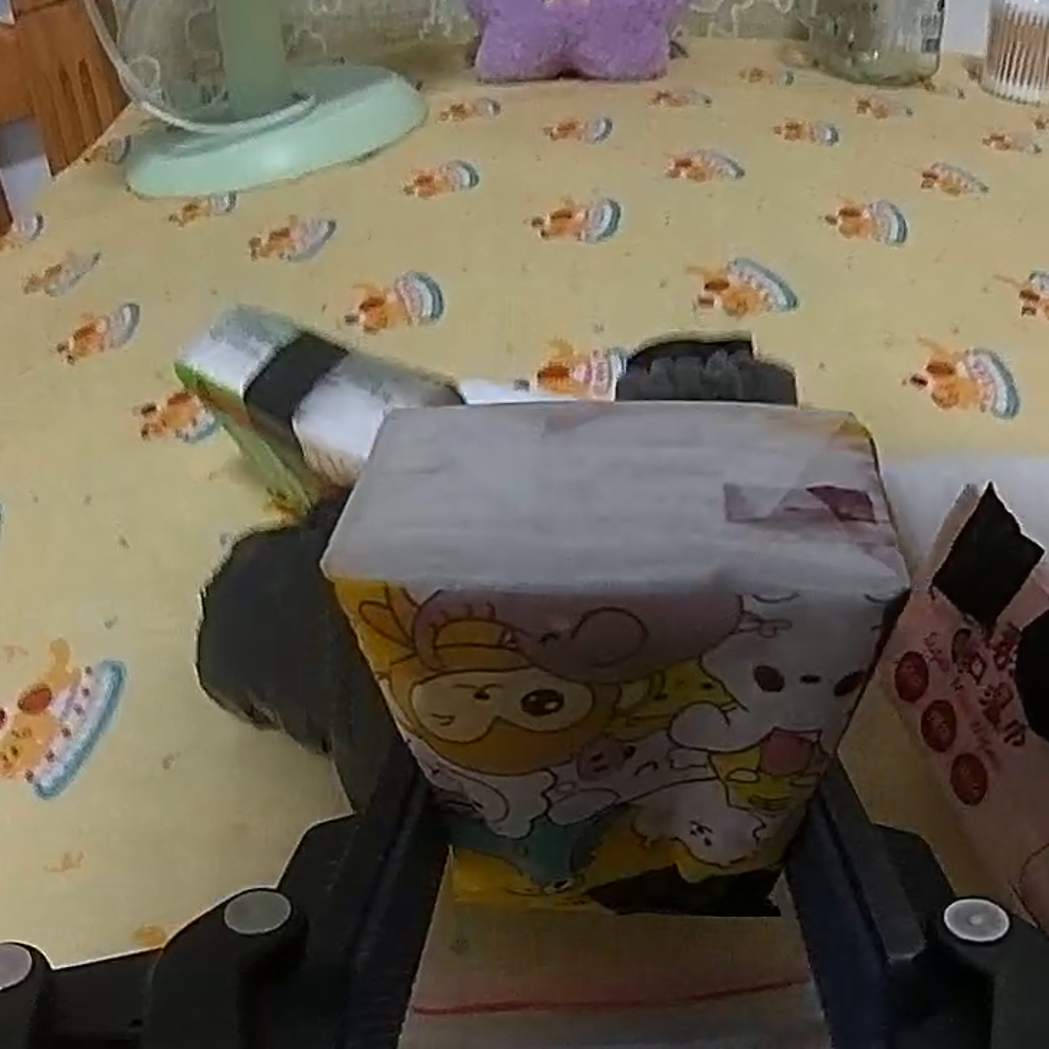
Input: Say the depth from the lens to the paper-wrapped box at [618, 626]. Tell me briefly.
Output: I'd estimate 0.074 meters.
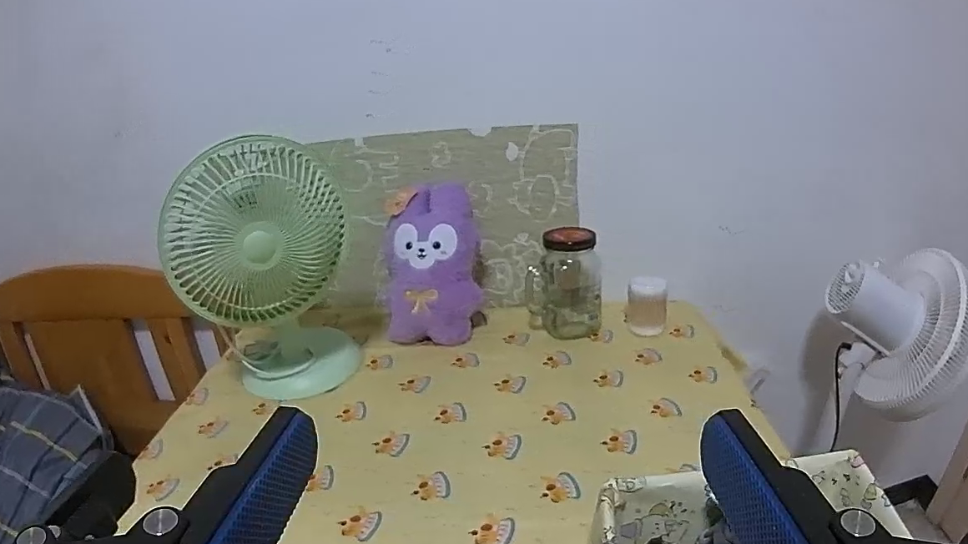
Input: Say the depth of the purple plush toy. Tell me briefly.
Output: I'd estimate 0.699 meters.
